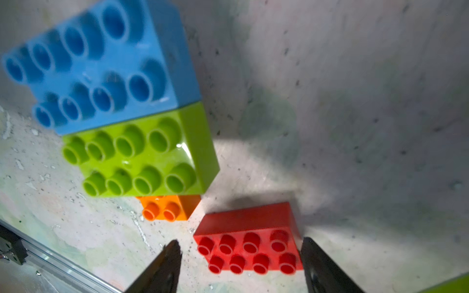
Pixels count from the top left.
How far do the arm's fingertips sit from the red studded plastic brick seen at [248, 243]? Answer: about 0.007 meters
